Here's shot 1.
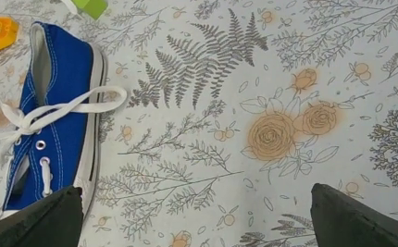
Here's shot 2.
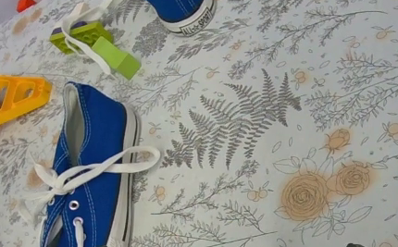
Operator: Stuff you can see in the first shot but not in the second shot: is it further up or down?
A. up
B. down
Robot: B. down
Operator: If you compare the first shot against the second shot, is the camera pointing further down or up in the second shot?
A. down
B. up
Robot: B. up
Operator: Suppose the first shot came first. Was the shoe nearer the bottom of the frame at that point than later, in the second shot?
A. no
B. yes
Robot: A. no
